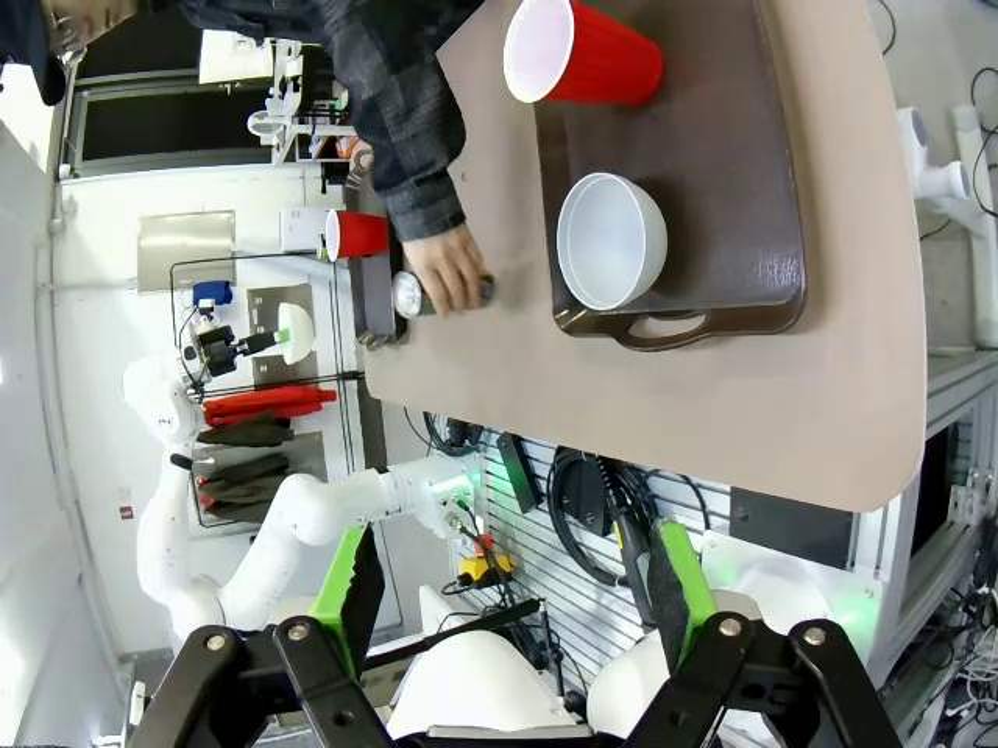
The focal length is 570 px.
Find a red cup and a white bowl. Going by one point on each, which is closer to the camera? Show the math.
Red cup: pixel (580, 52), depth ≈ 35.5 cm
White bowl: pixel (612, 240), depth ≈ 48.7 cm
Compare the depths: 35.5 < 48.7
Closer: red cup
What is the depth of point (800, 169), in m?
0.333
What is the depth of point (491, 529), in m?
1.143
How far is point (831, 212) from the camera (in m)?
0.320
